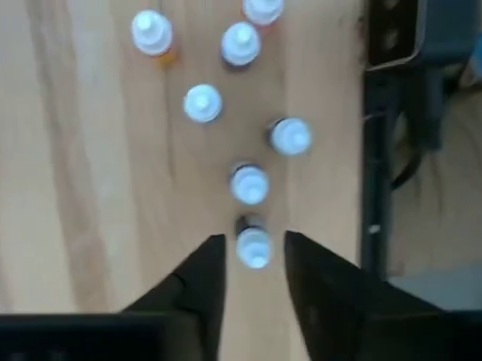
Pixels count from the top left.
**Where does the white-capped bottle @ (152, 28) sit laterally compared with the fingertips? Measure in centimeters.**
left: 4.1

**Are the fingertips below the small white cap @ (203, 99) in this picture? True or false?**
True

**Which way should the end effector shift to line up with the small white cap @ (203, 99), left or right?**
left

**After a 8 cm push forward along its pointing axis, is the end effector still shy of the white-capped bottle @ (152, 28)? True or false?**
False

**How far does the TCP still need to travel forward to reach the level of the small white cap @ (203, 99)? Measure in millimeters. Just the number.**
51

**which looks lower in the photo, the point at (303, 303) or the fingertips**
The point at (303, 303)

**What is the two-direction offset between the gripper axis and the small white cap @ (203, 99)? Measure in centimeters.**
left: 1.9 and up: 4.1

